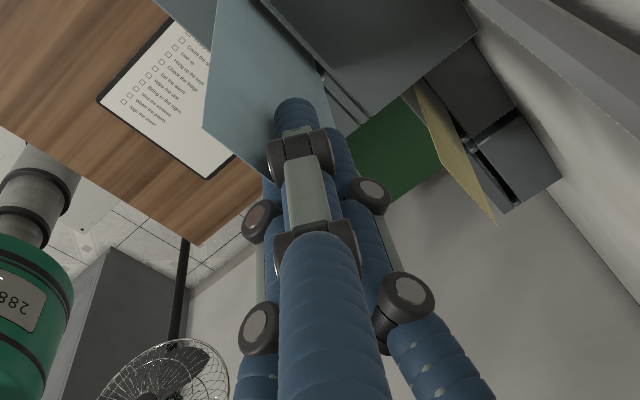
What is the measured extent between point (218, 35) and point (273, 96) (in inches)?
1.23

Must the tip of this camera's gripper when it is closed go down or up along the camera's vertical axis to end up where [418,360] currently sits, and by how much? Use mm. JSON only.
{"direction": "down", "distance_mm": 55}

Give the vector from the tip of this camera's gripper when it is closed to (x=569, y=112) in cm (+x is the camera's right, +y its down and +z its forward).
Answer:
(12.4, -2.4, 5.0)

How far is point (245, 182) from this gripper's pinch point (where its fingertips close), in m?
0.711

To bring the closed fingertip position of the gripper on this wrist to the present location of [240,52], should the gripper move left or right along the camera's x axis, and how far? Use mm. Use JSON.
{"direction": "left", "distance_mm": 27}

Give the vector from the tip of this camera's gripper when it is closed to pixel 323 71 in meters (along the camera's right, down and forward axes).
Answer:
(0.008, -0.065, 0.133)

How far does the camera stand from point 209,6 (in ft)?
0.878

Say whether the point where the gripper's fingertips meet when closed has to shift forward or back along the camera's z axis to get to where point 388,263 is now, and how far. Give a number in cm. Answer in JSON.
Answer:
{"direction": "back", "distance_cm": 4.4}

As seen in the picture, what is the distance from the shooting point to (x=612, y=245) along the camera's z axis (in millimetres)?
544

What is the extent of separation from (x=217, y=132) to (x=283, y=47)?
14.3 cm

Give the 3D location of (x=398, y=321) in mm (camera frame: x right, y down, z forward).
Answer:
(19, 30, 117)

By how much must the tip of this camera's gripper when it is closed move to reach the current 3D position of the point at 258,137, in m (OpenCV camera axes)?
(-0.014, -0.003, -0.019)

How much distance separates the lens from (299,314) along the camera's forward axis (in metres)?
0.075

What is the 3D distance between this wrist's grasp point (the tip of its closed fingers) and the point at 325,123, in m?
0.064

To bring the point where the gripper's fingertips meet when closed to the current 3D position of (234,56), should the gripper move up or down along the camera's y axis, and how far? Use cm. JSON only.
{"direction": "up", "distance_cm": 3.9}

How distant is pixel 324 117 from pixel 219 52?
77 millimetres

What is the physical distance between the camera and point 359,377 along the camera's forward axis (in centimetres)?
6.2

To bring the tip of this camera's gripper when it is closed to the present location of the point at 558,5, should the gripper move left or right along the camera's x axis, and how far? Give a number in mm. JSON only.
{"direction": "right", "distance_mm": 72}

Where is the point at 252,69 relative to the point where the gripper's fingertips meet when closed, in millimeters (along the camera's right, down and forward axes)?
(-22, -36, 20)

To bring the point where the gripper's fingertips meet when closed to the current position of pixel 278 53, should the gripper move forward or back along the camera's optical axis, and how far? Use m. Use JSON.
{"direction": "forward", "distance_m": 0.070}
